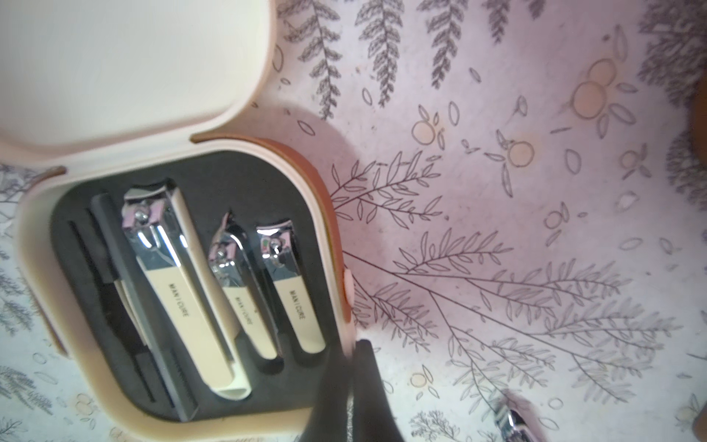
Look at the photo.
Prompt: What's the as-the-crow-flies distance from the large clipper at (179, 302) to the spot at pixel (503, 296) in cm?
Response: Roughly 12.2 centimeters

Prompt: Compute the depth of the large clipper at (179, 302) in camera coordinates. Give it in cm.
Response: Roughly 8.6 centimeters

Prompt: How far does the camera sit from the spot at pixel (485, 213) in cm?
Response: Roughly 9.1 centimeters

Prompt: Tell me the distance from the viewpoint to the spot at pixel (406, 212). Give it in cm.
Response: Roughly 9.3 centimeters

